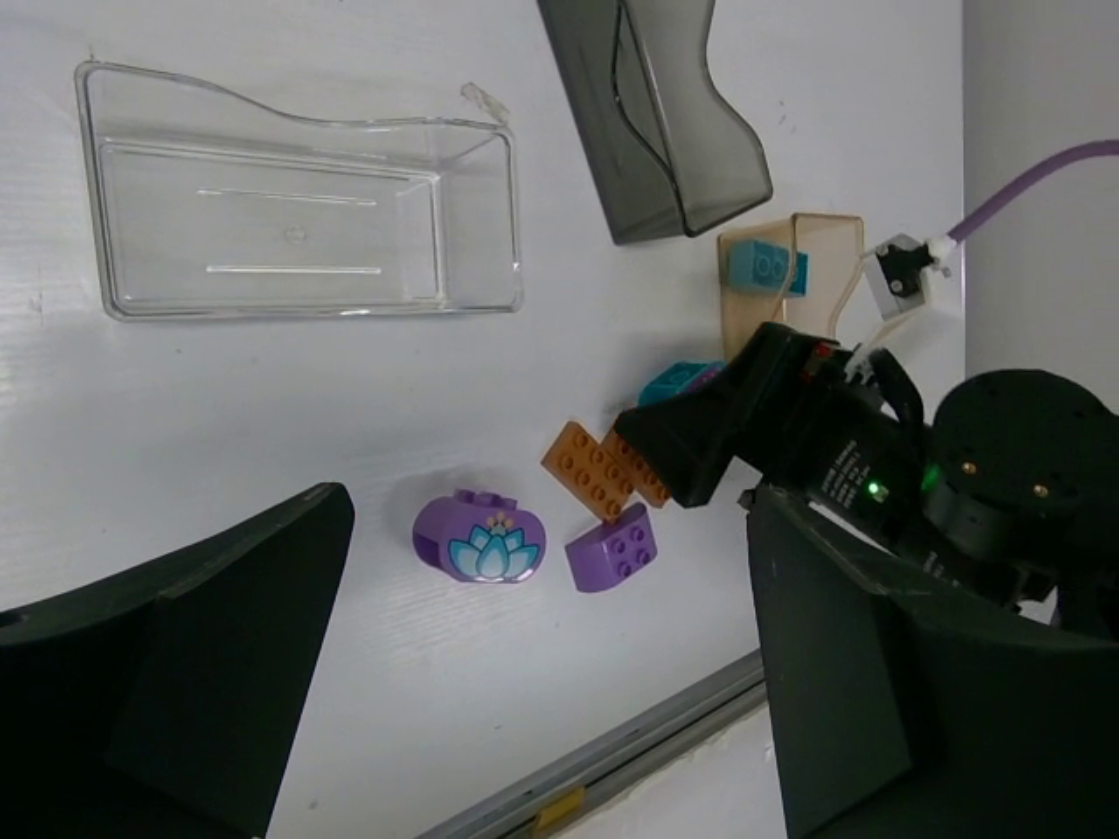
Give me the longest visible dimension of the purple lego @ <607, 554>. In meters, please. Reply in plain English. 0.055m.
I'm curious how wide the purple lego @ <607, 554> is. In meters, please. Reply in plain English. Close to 0.036m.
